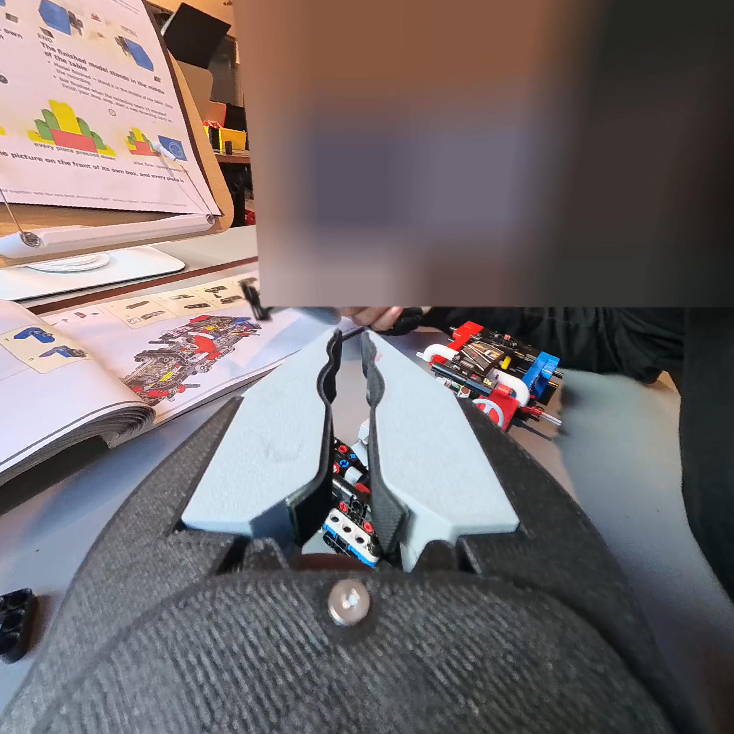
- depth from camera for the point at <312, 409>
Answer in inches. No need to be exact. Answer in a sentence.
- The point at <312, 409> has a depth from the camera of 4 inches.
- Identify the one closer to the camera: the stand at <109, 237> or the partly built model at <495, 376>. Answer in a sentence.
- Comparing the stand at <109, 237> with the partly built model at <495, 376>, the nearer to the camera is the partly built model.
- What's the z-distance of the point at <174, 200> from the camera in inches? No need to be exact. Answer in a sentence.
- The point at <174, 200> has a depth from the camera of 15 inches.
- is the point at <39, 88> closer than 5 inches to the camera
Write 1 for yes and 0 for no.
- 0
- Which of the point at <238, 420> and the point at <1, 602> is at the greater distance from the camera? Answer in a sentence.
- Between the point at <238, 420> and the point at <1, 602>, the object deeper in the scene is the point at <1, 602>.
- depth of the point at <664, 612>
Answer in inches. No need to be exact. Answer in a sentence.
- Measured from the camera, the point at <664, 612> is 7 inches away.
